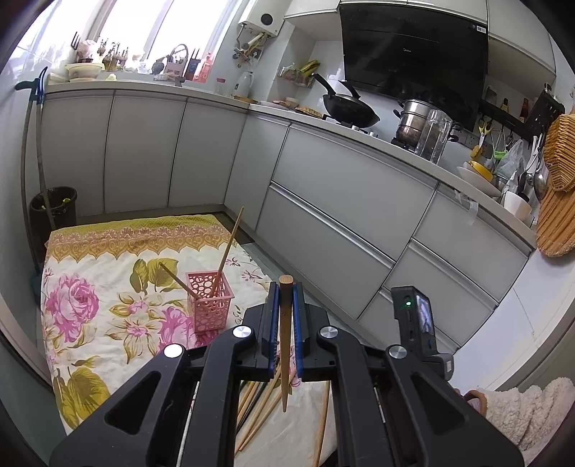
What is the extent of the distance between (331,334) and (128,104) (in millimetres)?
1184

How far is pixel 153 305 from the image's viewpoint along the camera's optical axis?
0.39m

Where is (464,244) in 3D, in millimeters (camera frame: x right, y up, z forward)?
(574, -32, 549)

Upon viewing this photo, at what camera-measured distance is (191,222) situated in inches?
27.75

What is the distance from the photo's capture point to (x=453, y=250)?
578mm

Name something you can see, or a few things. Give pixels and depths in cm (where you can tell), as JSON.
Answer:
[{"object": "dark brown chopstick", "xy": [285, 341]}, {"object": "pink perforated holder", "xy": [209, 303], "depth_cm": 35.6}, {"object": "fluffy white sleeve", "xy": [532, 410]}, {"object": "black bin", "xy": [53, 207]}, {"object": "wok", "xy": [350, 108], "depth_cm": 95.1}]

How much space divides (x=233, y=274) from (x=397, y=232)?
0.56 m

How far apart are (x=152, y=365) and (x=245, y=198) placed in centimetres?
128.2

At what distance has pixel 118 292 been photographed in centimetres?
36.6

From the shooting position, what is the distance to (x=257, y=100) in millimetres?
1505

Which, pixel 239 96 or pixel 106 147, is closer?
pixel 106 147

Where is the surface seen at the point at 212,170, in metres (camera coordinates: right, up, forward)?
(-0.460, 0.400, 1.276)

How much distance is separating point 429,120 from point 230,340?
37.25 inches

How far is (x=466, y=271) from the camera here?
0.55 metres

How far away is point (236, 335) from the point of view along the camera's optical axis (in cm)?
7.6

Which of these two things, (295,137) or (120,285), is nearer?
(120,285)

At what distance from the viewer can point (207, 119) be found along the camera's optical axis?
3.462 feet

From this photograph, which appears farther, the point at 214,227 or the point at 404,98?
the point at 404,98
